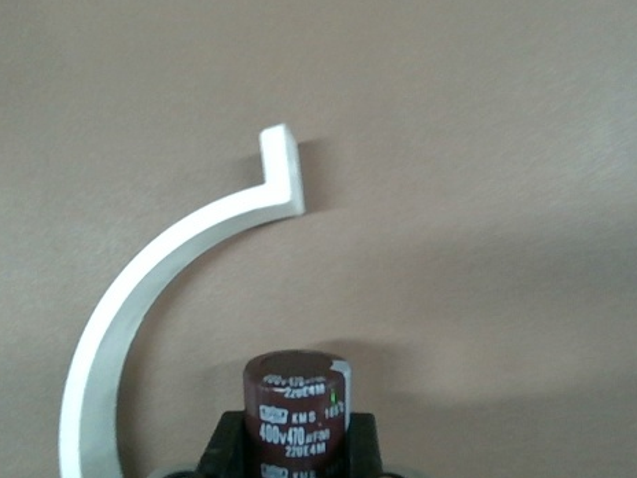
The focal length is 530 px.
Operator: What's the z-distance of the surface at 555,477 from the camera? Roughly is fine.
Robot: 7 inches
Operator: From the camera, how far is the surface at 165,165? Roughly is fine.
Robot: 8 inches
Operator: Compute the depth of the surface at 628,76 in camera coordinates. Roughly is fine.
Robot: 7 inches
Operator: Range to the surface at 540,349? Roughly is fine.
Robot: 7 inches
